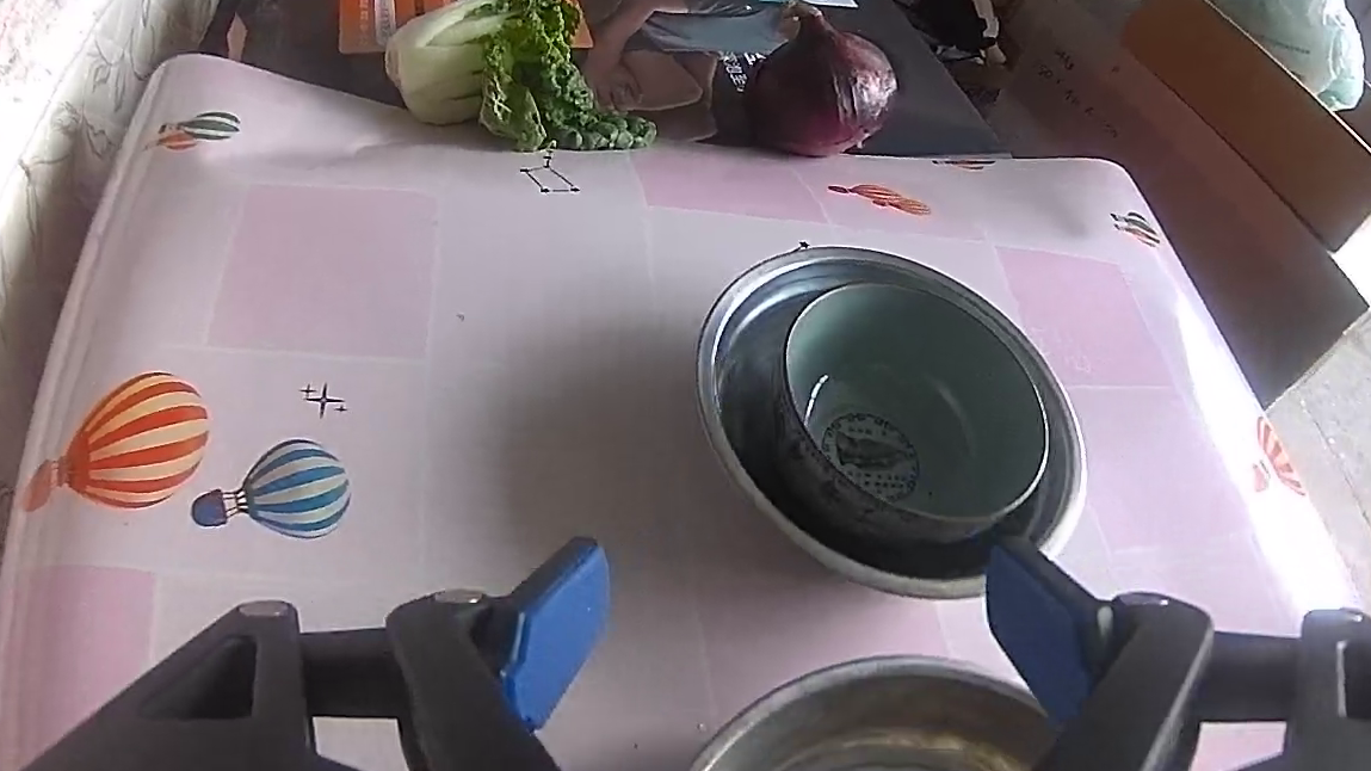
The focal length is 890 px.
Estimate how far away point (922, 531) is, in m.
0.319
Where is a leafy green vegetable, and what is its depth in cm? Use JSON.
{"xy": [493, 53], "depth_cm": 46.1}
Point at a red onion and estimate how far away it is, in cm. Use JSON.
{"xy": [819, 96], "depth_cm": 55.0}
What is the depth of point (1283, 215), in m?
0.905
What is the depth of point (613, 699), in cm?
29.0
